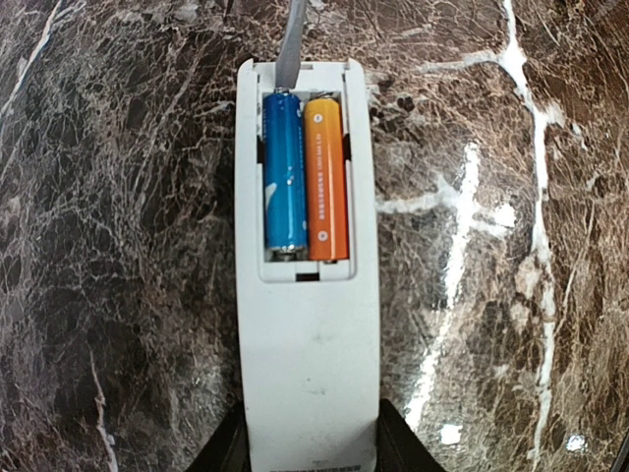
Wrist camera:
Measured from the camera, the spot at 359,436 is 7.8 cm away.
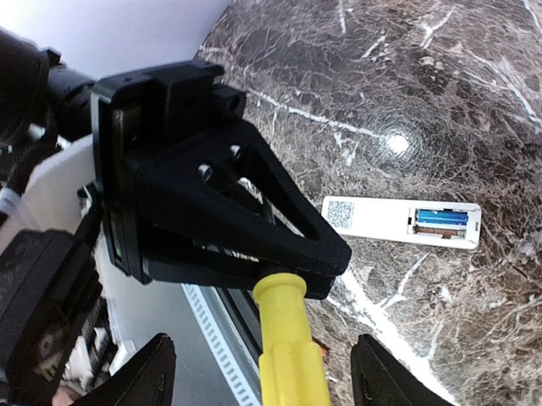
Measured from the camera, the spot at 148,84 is 8.8 cm away.
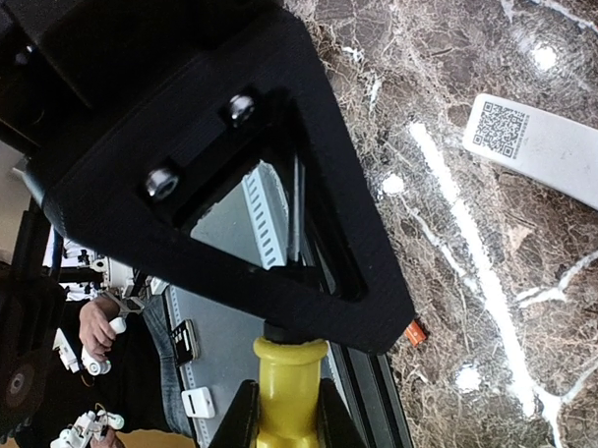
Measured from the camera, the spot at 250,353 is 39.1 cm away.
